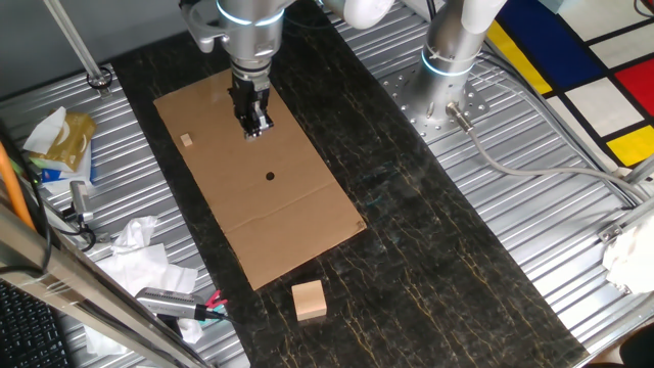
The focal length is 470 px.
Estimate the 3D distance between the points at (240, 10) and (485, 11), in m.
0.50
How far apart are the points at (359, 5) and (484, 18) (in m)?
0.41
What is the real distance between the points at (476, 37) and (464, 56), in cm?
5.4
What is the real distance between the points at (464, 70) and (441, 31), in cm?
12.4
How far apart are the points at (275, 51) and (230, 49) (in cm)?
7.1
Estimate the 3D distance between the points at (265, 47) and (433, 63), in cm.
48.4
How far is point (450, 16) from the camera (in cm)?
95.6
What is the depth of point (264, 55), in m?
0.74
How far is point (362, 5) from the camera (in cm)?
64.3
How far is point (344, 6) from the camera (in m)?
0.66
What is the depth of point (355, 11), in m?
0.65
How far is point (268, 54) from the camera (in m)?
0.75
